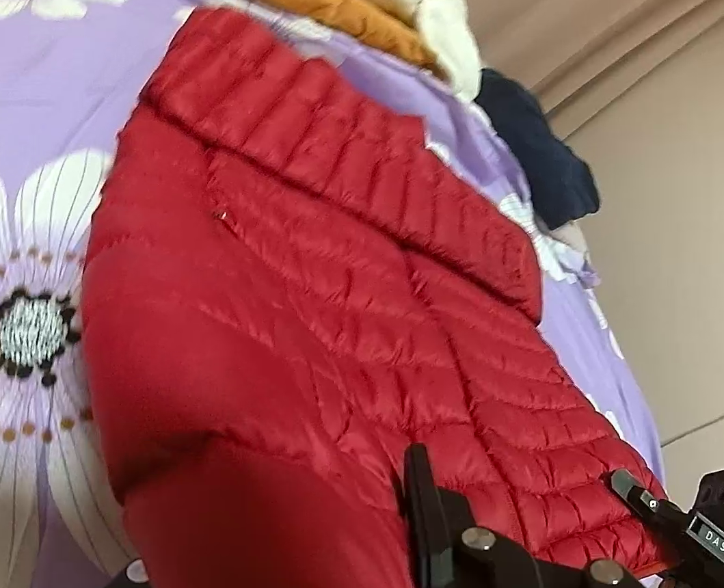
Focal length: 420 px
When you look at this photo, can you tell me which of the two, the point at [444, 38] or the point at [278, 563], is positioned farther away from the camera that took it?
The point at [444, 38].
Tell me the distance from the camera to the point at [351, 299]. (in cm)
22.1 centimeters.
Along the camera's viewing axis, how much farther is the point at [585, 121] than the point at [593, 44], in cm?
26.8 centimeters.
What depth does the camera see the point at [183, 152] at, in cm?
21.5 centimeters.
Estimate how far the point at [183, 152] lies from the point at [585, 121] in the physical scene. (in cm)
163.5 centimeters.
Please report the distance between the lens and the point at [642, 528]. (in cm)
18.0 centimeters.
